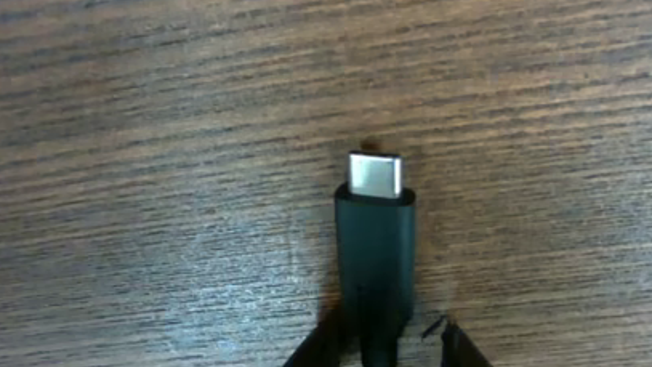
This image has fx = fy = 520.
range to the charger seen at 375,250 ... 8 centimetres.
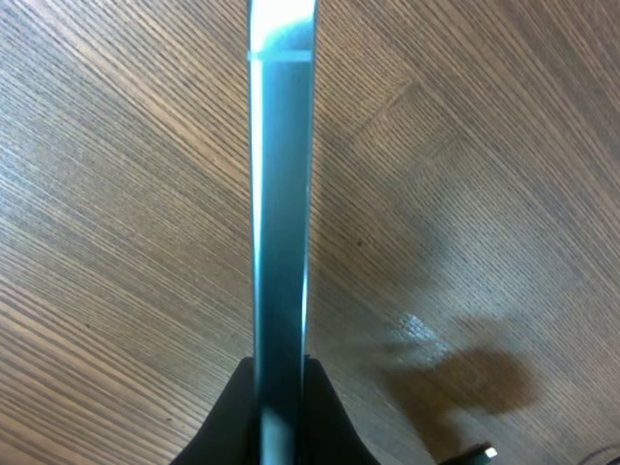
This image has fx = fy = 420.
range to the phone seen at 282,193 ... 6 centimetres.
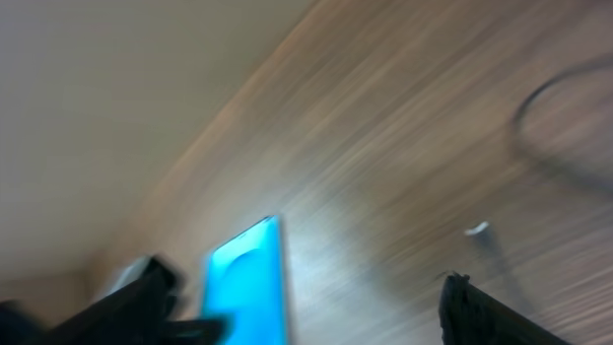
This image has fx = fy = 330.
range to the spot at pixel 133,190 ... 71 centimetres.
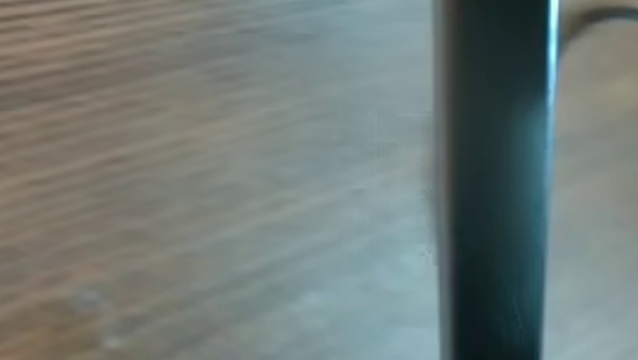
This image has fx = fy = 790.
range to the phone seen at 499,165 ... 6 centimetres.
